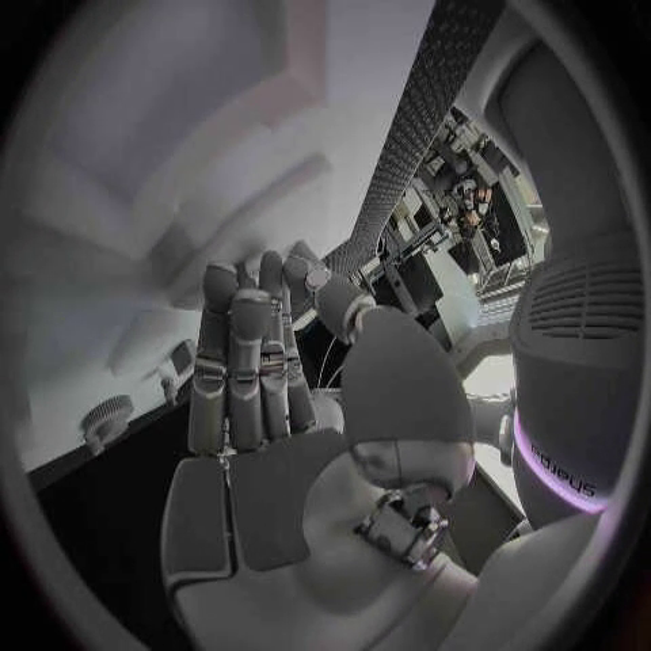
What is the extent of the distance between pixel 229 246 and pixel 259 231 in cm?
1.9

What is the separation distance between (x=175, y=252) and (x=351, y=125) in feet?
0.311

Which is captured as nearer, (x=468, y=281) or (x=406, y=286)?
(x=406, y=286)

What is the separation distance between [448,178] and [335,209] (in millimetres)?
2529

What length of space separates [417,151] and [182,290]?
0.747 feet

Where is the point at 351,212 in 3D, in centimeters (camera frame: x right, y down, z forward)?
(3.1, -9.1, 16.8)

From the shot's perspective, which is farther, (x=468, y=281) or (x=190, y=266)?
(x=468, y=281)

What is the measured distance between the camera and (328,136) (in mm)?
67

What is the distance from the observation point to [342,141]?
0.074m

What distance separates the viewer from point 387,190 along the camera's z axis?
190 millimetres

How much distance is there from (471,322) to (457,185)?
2440 millimetres

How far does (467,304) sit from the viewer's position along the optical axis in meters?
2.992

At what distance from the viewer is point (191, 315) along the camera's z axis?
0.115 metres

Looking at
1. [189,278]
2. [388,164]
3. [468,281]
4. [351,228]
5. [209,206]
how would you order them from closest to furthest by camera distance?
[209,206] → [189,278] → [388,164] → [351,228] → [468,281]

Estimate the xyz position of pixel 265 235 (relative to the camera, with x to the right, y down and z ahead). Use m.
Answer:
(-0.034, -0.044, 0.105)

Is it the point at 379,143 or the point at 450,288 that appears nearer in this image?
the point at 379,143

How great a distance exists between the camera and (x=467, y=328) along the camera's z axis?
3076mm

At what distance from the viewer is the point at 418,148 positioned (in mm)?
137

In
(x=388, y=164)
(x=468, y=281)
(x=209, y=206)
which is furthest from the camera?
(x=468, y=281)

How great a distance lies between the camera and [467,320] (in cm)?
304.7

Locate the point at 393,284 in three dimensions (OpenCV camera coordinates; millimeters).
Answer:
(515, -229, 1206)

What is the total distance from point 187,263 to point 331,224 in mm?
126

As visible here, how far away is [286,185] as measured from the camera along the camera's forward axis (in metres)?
0.080
